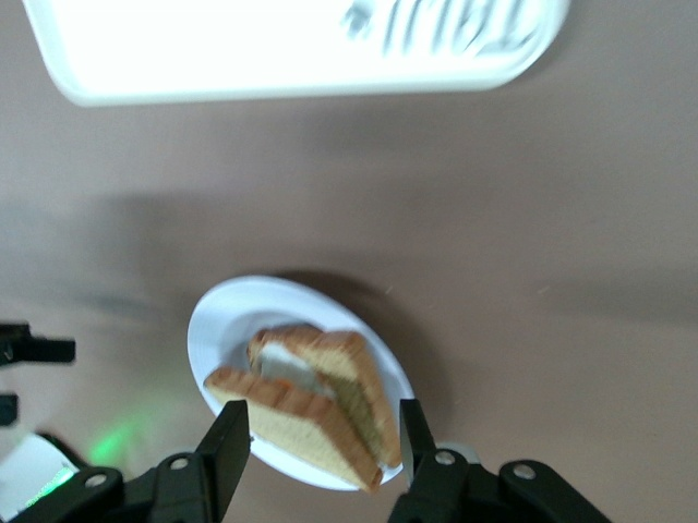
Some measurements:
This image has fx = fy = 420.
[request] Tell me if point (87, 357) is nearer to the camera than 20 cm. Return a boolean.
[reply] false
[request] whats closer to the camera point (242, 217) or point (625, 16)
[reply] point (625, 16)
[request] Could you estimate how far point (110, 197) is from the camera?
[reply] approx. 38.5 cm
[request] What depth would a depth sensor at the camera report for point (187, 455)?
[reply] approx. 11.6 cm
